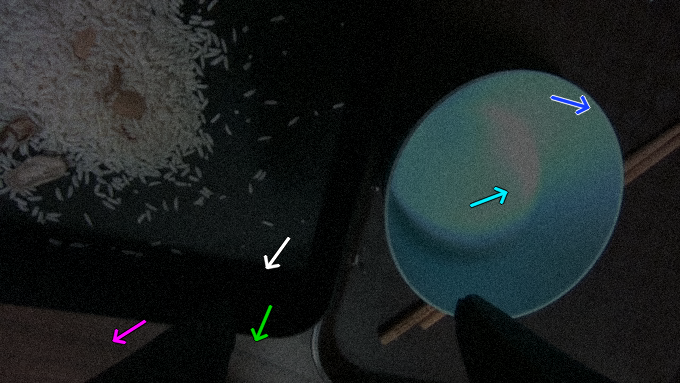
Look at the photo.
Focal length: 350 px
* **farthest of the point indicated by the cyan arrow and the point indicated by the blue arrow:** The point indicated by the cyan arrow.
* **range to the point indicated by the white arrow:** 7.9 in.
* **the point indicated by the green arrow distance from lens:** 8.4 in.
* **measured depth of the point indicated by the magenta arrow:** 7.8 in.
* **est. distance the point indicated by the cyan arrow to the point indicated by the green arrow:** 7.0 in.
